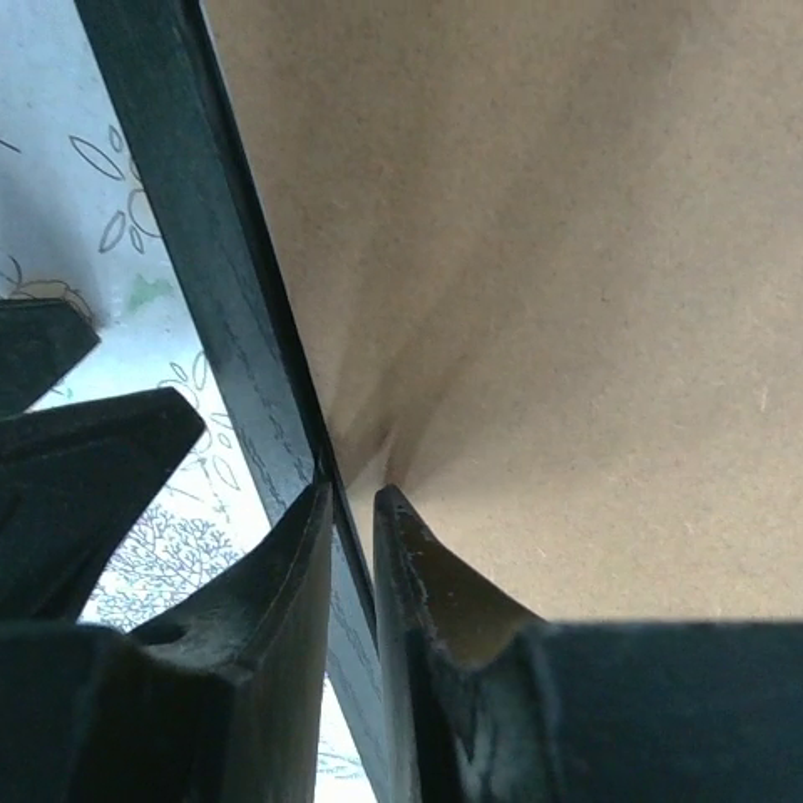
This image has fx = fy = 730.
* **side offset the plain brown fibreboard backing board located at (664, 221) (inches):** right by 2.0
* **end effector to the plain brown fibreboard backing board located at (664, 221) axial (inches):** 0.6
